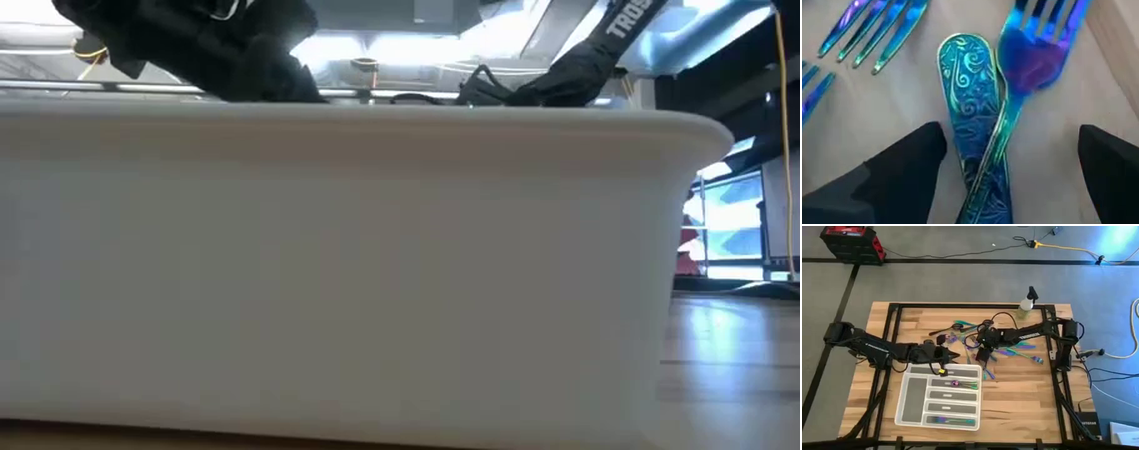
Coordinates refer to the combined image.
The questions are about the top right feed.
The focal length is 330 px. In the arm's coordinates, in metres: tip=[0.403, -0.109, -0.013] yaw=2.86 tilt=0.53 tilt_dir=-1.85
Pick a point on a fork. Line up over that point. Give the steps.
Fork: pixel (1038, 55)
Where the gripper would land: (1012, 138)
Offset right in the picture ≈ 0.008 m
Offset up in the picture ≈ 0.026 m
Picture right, in the arm's axes = (cos(yaw), sin(yaw)) = (cos(2.86), sin(2.86)) = (-0.961, 0.278)
Picture up, in the arm's axes = (-sin(yaw), cos(yaw)) = (-0.278, -0.961)
Move = offset right · picture right + offset up · picture up = 0.008 · (-0.961, 0.278) + 0.026 · (-0.278, -0.961) = (-0.015, -0.023) m
New position = tip + move = (0.403, -0.109) + (-0.015, -0.023) = (0.388, -0.132) m
Length of the move = √((-0.015)² + (-0.023)²) = 0.027 m
Lined up already (within 0.02 m)? 0.027 ≥ 0.02, so no
